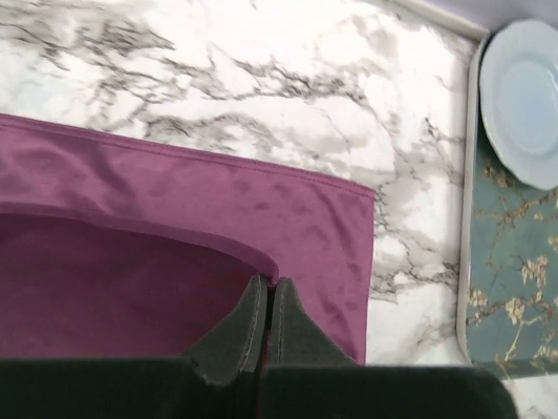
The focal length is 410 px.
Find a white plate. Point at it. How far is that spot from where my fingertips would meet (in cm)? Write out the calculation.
Where the fingertips would meet: pixel (274, 286), depth ≈ 14.9 cm
White plate: pixel (537, 101), depth ≈ 37.2 cm
Ahead = object depth - fingertip depth = 37.2 - 14.9 = 22.3 cm
Right of the fingertips ≈ 23.1 cm
Down from the fingertips ≈ -14.1 cm
Total distance = √(ahead² + right² + down²) = √(22.3² + 23.1² + (-14.1)²) = 35.1 cm
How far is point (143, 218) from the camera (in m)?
0.24
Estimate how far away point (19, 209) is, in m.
0.22
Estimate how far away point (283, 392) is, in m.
0.03
